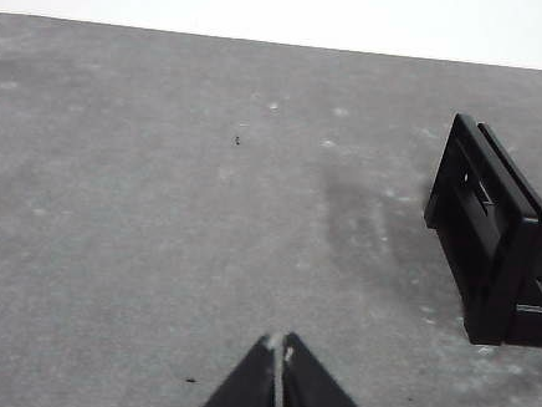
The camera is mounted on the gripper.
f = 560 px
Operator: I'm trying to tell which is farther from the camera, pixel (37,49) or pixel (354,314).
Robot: pixel (37,49)
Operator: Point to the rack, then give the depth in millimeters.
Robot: (537,247), 260 mm
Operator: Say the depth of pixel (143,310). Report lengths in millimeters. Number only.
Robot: 291
